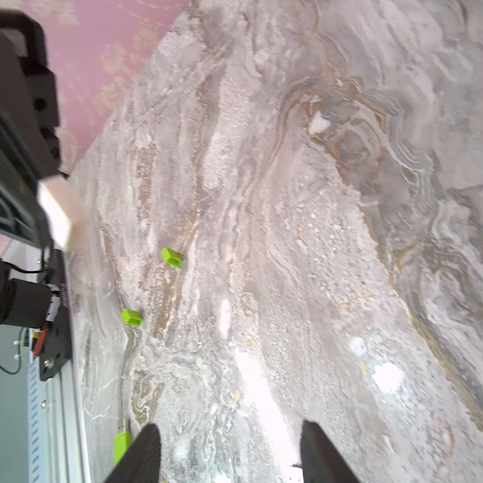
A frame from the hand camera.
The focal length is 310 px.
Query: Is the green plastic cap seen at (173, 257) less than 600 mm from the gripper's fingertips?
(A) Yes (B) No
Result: A
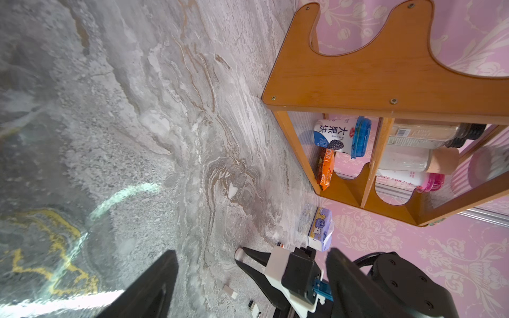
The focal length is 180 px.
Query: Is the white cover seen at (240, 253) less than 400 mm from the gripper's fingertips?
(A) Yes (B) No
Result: A
